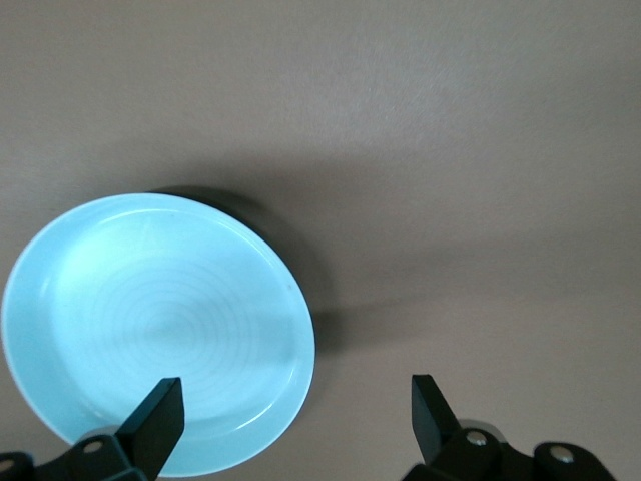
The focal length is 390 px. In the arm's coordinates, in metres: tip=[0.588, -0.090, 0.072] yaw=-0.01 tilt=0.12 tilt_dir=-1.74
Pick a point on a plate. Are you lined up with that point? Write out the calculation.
Plate: at (138, 290)
Spot straight below the gripper: (305, 319)
Offset right in the image: about -0.102 m
Offset up in the image: about 0.015 m
Image right, in the arm's axes = (cos(yaw), sin(yaw)) = (cos(-0.01), sin(-0.01)) = (1.000, -0.010)
Image up, in the arm's axes = (-sin(yaw), cos(yaw)) = (0.010, 1.000)
Move = offset right * image right + offset up * image up = -0.102 * (1.000, -0.010) + 0.015 * (0.010, 1.000) = (-0.102, 0.016) m
New position = tip + move = (0.588, -0.090) + (-0.102, 0.016) = (0.486, -0.074) m
Distance to move = sqrt((-0.102)^2 + 0.016^2) = 0.103 m
Lined up (within 0.02 m)? 0.103 >= 0.02, so no
